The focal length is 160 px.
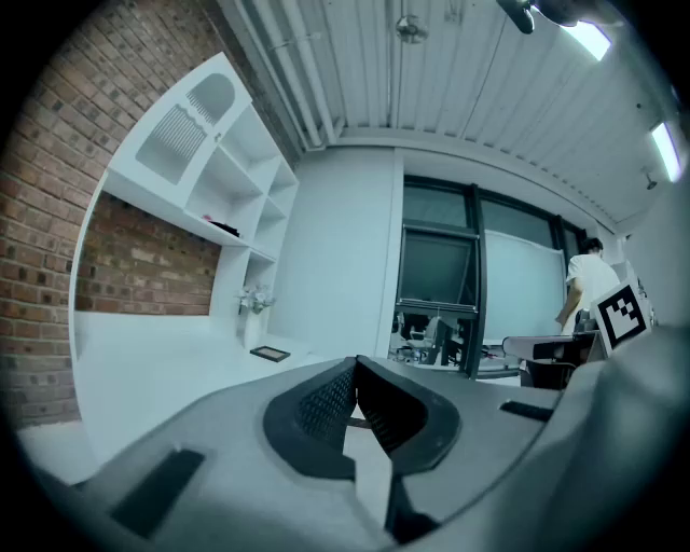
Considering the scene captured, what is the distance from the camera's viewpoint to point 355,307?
124.6cm

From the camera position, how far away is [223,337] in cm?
69.5

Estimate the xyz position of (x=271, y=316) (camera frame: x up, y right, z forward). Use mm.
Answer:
(-347, -676, 1311)

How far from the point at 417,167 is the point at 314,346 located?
216.6 cm

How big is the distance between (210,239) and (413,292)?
1.646 m

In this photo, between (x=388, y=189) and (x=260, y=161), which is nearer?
(x=260, y=161)

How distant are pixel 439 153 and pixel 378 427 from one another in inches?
84.78

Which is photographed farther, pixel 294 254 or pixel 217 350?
pixel 294 254

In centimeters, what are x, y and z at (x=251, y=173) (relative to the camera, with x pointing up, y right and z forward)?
(67.9, -63.8, 86.8)

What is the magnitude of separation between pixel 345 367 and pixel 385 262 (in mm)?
1237

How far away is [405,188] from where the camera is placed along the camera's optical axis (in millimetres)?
1797

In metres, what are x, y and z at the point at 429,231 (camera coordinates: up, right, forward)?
(0.466, 0.825, 1.544)

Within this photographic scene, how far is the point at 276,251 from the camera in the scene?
1.056 metres

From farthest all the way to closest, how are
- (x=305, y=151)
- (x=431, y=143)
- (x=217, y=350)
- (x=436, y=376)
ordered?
(x=305, y=151) → (x=431, y=143) → (x=217, y=350) → (x=436, y=376)

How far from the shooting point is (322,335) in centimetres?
123.2

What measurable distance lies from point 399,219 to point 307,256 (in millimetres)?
853

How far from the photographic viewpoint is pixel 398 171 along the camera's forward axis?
1.428 meters

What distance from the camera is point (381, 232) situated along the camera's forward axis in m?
1.335

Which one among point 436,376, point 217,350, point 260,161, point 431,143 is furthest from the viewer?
point 431,143

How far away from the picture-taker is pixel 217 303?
29.99 inches

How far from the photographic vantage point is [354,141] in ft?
4.867

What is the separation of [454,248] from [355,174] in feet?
4.249

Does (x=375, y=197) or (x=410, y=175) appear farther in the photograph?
(x=410, y=175)
